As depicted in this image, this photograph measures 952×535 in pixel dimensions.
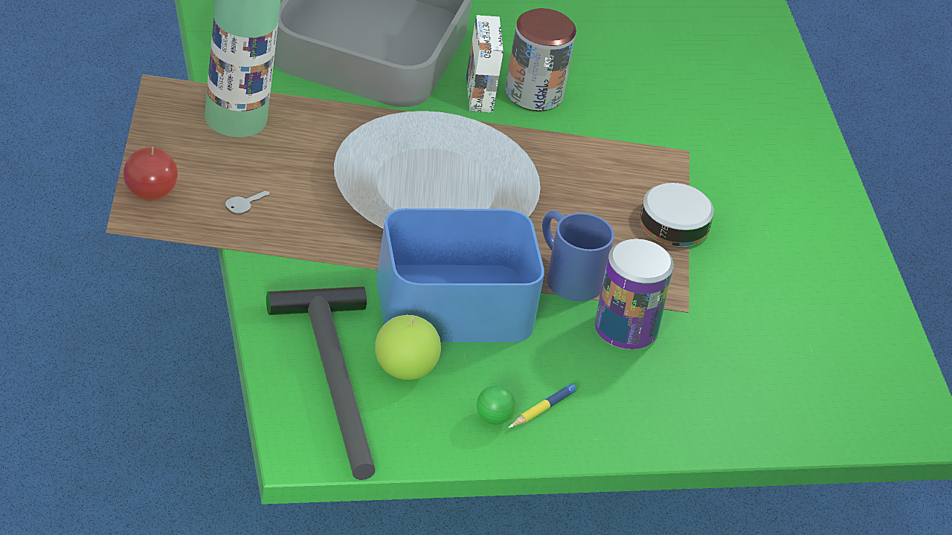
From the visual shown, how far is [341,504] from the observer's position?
404.0 cm

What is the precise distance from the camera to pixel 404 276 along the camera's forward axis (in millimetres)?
3480

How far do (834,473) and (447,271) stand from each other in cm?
50.6

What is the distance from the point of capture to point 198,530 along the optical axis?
3.97 m

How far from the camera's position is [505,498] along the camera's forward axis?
4090 millimetres

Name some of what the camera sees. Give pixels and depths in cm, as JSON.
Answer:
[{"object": "mug", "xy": [577, 254], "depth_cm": 344.6}, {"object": "ball", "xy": [496, 404], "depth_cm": 329.1}]

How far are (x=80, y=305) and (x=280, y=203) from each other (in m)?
0.80

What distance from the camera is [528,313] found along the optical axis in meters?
3.40

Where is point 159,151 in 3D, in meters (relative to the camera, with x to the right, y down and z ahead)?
(-0.367, -0.135, 3.507)

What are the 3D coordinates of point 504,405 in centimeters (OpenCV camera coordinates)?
(3.1, 15.0, 329.3)

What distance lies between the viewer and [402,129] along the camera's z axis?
12.030 ft

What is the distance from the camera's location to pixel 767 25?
3.96 metres

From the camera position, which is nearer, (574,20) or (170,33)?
(574,20)

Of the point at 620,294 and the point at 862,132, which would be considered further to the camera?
the point at 862,132

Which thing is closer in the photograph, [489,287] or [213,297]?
[489,287]

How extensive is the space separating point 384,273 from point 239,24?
0.35 m

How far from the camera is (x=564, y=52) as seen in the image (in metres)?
3.70

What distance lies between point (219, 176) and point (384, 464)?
19.64 inches
